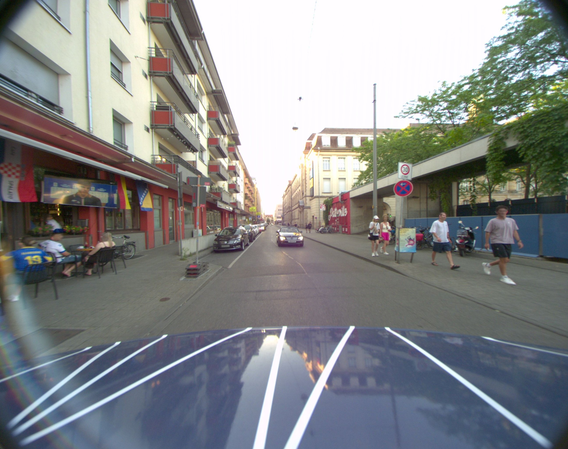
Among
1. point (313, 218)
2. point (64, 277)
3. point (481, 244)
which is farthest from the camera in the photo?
point (313, 218)

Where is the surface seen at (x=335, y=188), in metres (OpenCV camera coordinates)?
(10.87, -8.27, 43.39)

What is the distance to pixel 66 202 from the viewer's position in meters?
6.26

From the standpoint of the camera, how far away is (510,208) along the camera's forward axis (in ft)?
35.3

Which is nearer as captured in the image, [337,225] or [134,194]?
[134,194]

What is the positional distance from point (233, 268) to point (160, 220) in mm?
7041

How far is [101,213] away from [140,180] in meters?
1.89

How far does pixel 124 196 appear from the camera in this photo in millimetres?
8403

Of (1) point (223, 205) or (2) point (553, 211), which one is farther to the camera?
(1) point (223, 205)

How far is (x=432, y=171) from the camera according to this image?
1109 centimetres

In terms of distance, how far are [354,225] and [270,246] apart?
39.8 ft

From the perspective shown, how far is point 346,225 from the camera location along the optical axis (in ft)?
79.5

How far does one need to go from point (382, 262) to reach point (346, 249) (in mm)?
3921

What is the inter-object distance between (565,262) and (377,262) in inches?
210

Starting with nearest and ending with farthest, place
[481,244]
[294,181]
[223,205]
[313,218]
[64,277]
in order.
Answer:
[481,244], [64,277], [223,205], [313,218], [294,181]

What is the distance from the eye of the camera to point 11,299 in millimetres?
3866

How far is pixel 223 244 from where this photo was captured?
1136 cm

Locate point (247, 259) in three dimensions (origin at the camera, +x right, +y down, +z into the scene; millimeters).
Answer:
(-1832, 1583, 9733)

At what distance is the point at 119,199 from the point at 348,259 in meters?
10.1

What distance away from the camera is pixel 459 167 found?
9.73 m

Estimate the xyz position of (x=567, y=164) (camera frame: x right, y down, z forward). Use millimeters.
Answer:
(8468, -1848, 5984)

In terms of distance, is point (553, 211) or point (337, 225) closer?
point (553, 211)

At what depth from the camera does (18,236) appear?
5.32 meters
